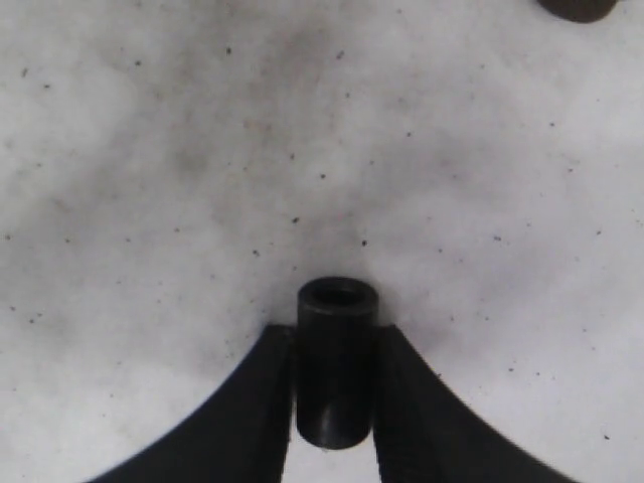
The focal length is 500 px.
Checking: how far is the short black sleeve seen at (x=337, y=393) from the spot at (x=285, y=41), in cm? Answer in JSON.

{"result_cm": 7.2}

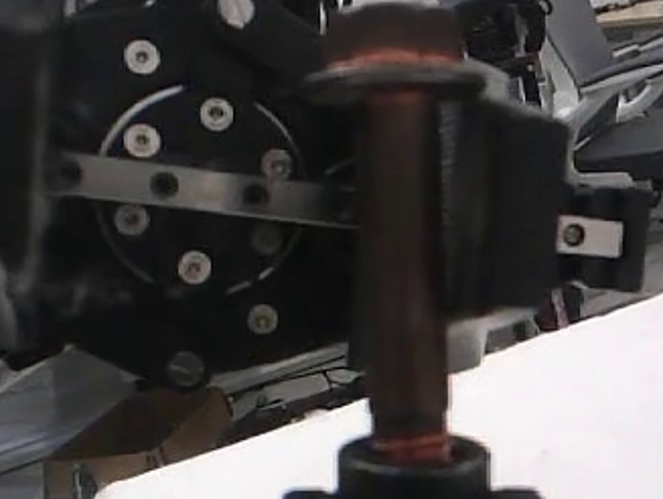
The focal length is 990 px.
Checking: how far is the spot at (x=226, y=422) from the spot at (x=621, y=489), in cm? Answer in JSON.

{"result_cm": 179.9}

